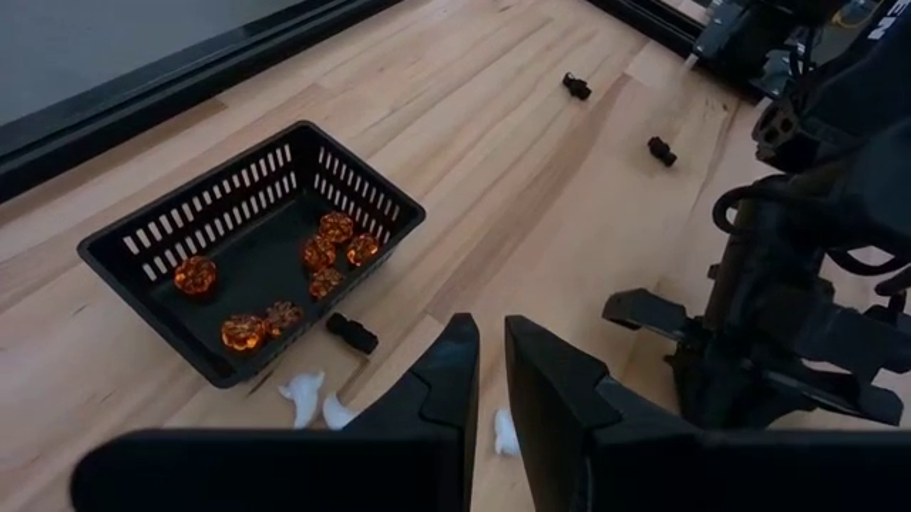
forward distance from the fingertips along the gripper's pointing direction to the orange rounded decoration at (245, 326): 14.5 centimetres
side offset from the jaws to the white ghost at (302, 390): left by 10.0 centimetres
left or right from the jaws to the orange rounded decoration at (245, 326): left
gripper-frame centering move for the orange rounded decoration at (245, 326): left by 13.7 centimetres, then down by 7.4 centimetres
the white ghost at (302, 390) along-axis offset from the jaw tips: 12.5 centimetres
